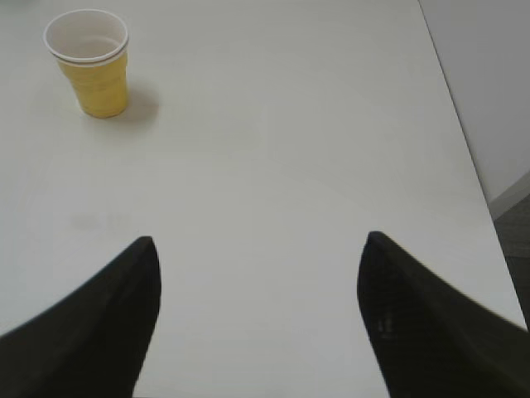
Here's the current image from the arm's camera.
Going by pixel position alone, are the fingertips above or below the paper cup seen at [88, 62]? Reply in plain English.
The fingertips appear below the paper cup seen at [88, 62] in the shot.
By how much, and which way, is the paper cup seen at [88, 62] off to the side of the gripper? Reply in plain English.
The sideways correction needed to align the end effector with the paper cup seen at [88, 62] is 14.3 cm left.
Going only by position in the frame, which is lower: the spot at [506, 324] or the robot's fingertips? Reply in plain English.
The spot at [506, 324] is lower in the frame.
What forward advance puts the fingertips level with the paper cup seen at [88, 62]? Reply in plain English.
Looking down the gripper's axis, the fingertips are behind the paper cup seen at [88, 62] by 26.2 cm.
